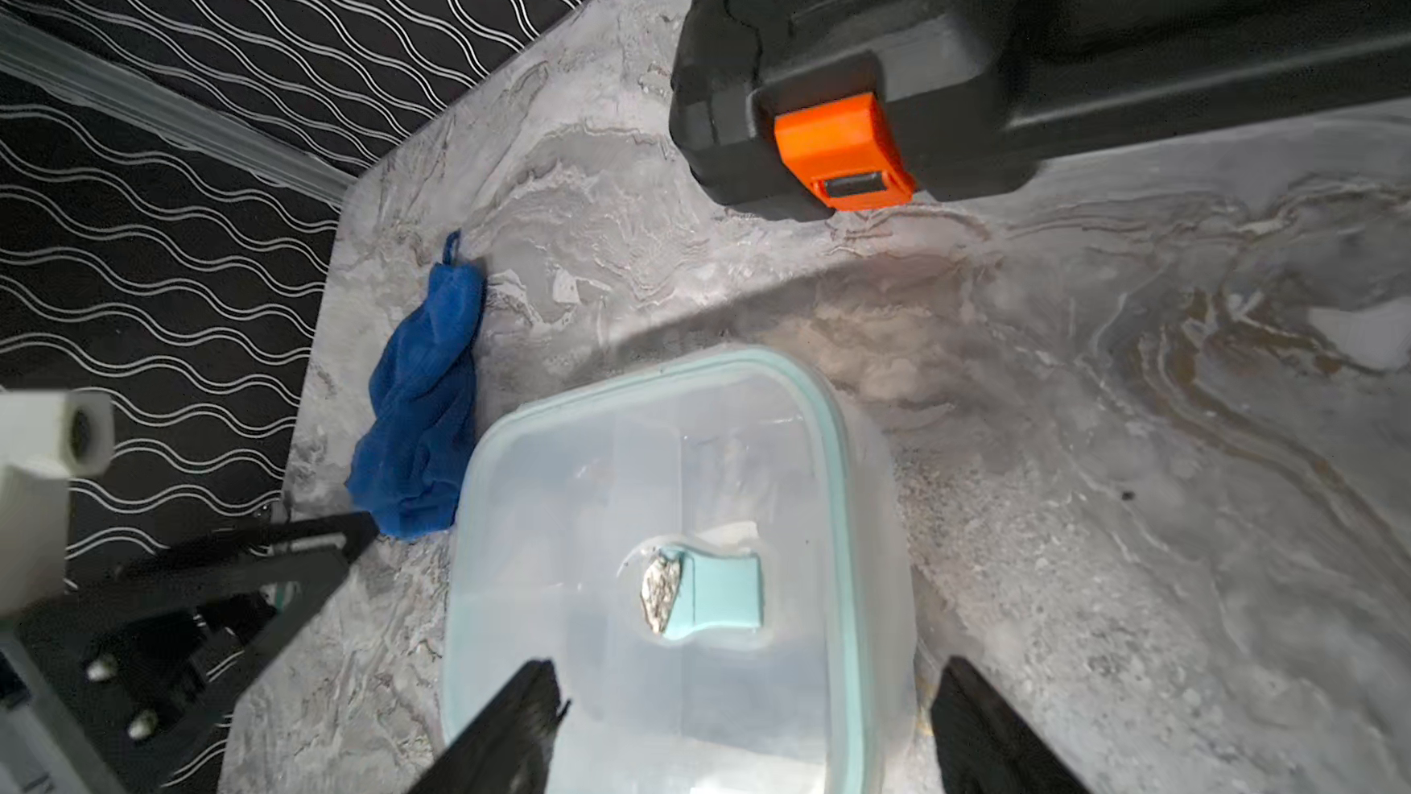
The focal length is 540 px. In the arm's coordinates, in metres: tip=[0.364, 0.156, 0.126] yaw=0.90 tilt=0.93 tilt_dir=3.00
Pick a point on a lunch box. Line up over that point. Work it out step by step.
Lunch box: pixel (670, 481)
Spot straight below the gripper: (862, 662)
Gap right in the image ≈ -0.070 m
Gap up in the image ≈ 0.047 m
Image right, in the arm's axes = (cos(yaw), sin(yaw)) = (cos(0.90), sin(0.90)) = (0.622, 0.783)
Image up, in the arm's axes = (-sin(yaw), cos(yaw)) = (-0.783, 0.622)
Move = gap right × image right + gap up × image up = -0.070 × (0.622, 0.783) + 0.047 × (-0.783, 0.622) = (-0.080, -0.026) m
New position = tip + move = (0.364, 0.156) + (-0.080, -0.026) = (0.284, 0.130) m
Distance to move = √((-0.080)² + (-0.026)²) = 0.084 m
Lined up before the move (within 0.02 m)? 0.084 ≥ 0.02, so no
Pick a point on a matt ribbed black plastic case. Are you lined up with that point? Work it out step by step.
Matt ribbed black plastic case: pixel (1087, 37)
Spot straight below the gripper: (862, 662)
Gap right in the image ≈ 0.070 m
Gap up in the image ≈ 0.164 m
Image right, in the arm's axes = (cos(yaw), sin(yaw)) = (cos(0.90), sin(0.90)) = (0.622, 0.783)
Image up, in the arm's axes = (-sin(yaw), cos(yaw)) = (-0.783, 0.622)
Move = gap right × image right + gap up × image up = 0.070 × (0.622, 0.783) + 0.164 × (-0.783, 0.622) = (-0.085, 0.157) m
New position = tip + move = (0.364, 0.156) + (-0.085, 0.157) = (0.279, 0.313) m
Distance to move = √((-0.085)² + 0.157²) = 0.179 m
Lined up (within 0.02 m)? 0.179 ≥ 0.02, so no
